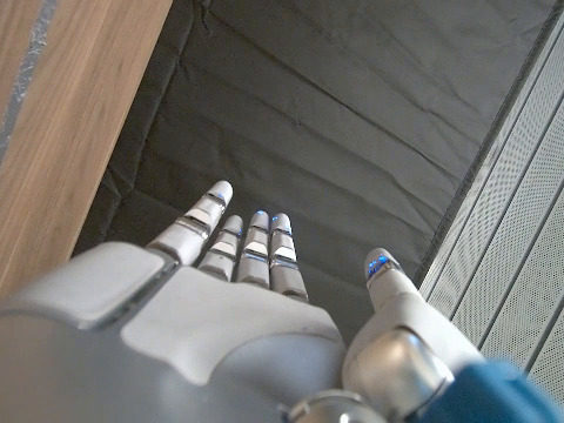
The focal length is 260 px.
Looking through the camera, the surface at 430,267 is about 71.3 centimeters away.
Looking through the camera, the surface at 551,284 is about 100.5 centimeters away.
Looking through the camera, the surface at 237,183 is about 63.1 centimeters away.
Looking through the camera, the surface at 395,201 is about 68.0 centimeters away.
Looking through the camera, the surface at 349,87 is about 63.7 centimeters away.
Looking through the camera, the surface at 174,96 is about 59.9 centimeters away.
